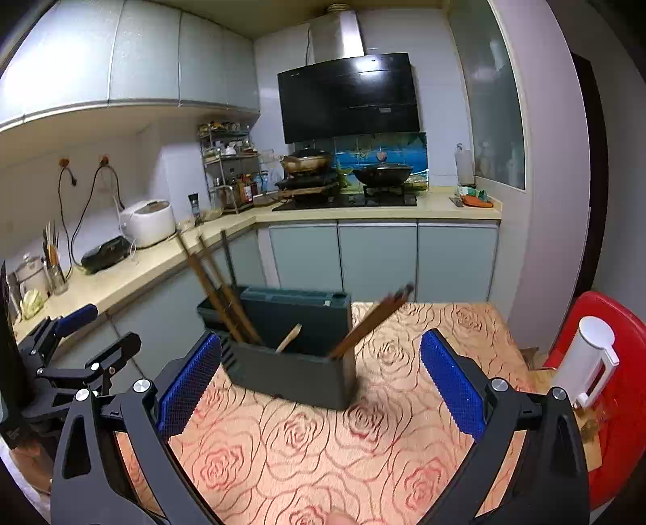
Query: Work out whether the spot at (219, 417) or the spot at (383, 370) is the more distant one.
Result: The spot at (383, 370)
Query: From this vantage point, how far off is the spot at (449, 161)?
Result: 1.308 metres
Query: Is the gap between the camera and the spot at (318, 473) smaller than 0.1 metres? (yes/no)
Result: No
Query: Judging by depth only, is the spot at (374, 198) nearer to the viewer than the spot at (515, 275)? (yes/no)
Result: No
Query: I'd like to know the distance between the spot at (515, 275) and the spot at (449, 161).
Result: 0.905 metres
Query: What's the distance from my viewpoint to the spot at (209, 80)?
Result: 1.032 metres
